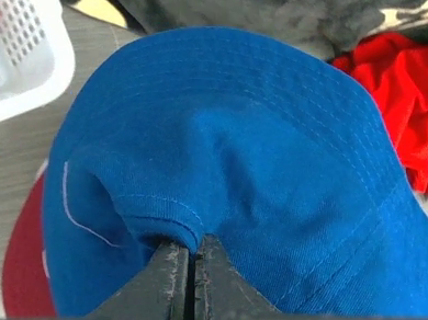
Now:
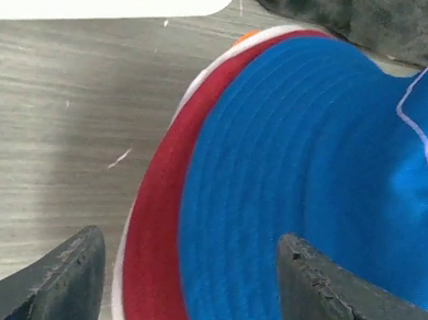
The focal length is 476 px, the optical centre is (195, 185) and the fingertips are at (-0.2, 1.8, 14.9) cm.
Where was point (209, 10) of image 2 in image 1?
[57, 94]
